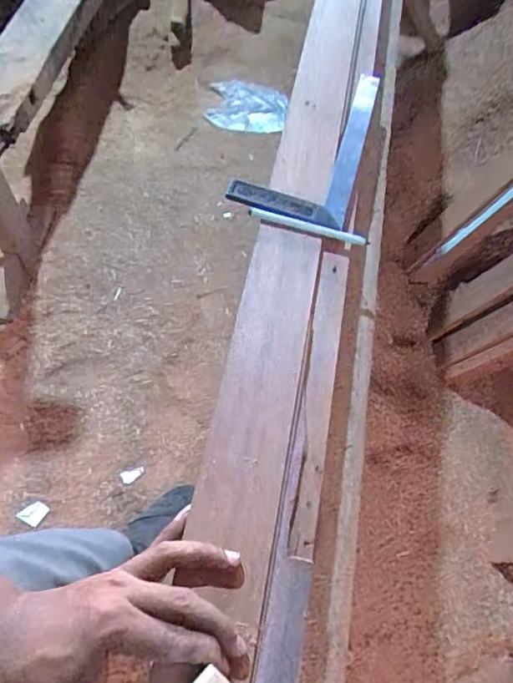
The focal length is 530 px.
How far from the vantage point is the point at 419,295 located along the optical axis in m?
1.262

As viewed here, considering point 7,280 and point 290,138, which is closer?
point 290,138

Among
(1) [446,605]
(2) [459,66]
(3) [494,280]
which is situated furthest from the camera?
(2) [459,66]

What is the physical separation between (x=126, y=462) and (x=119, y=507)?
101mm

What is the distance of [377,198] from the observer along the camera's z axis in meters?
0.640

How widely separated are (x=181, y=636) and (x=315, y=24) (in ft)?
2.253

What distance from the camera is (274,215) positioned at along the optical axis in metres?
0.541

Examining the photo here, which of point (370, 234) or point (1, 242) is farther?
point (1, 242)

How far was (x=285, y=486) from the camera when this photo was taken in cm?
42.6

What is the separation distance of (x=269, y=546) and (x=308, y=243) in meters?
0.289

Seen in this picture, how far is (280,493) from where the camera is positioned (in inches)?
16.62

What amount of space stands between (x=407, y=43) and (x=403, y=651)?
1.388 metres

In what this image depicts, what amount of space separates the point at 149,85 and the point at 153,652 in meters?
1.471

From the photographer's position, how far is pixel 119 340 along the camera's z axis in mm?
1364

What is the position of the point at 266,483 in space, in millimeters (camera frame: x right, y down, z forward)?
(8, 113, 423)

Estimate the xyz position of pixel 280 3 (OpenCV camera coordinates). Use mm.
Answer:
(60, -858, 1351)

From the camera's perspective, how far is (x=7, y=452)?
126.4cm

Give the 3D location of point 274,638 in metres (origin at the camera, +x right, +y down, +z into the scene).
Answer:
(0.013, 0.211, 0.378)

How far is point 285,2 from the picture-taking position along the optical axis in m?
1.332

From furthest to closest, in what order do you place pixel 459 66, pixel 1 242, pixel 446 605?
pixel 1 242, pixel 459 66, pixel 446 605

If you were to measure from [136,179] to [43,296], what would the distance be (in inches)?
16.68

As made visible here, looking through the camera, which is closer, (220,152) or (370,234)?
(370,234)

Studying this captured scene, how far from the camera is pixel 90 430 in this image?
1.273 m
